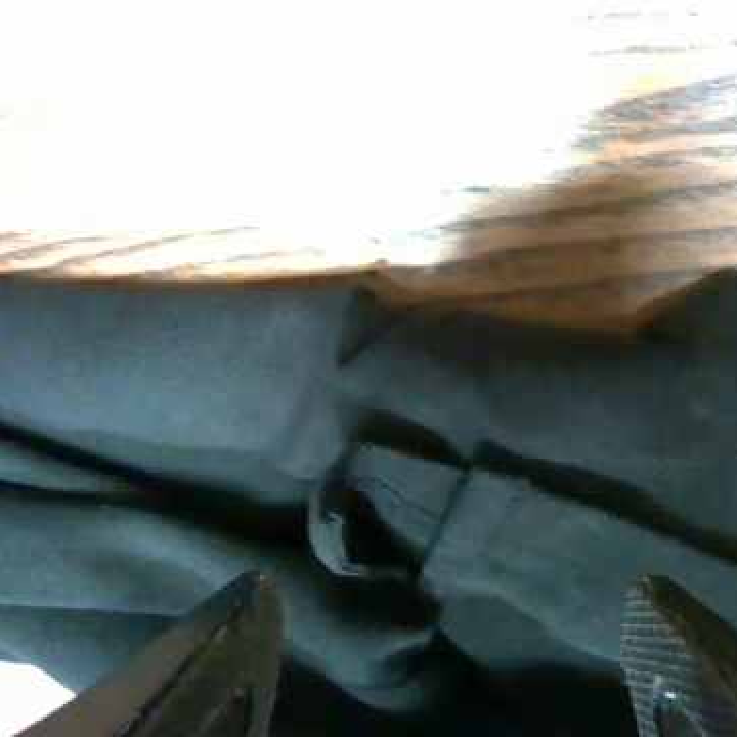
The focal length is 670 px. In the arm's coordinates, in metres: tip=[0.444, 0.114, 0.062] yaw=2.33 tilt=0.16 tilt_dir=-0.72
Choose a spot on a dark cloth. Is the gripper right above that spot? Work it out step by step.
Dark cloth: at (91, 447)
Going straight down, the gripper lands at: (488, 441)
Gap right in the picture ≈ -0.103 m
Gap up in the picture ≈ -0.020 m
Picture right, in the arm's axes = (cos(yaw), sin(yaw)) = (cos(2.33), sin(2.33)) = (-0.688, 0.725)
Picture up, in the arm's axes = (-sin(yaw), cos(yaw)) = (-0.725, -0.688)
Move = gap right × picture right + gap up × picture up = -0.103 × (-0.688, 0.725) + (-0.020) × (-0.725, -0.688) = (0.085, -0.061) m
New position = tip + move = (0.444, 0.114) + (0.085, -0.061) = (0.529, 0.053) m
Length of the move = √(0.085² + (-0.061)²) = 0.105 m
Lined up (within 0.02 m)? 0.105 ≥ 0.02, so no
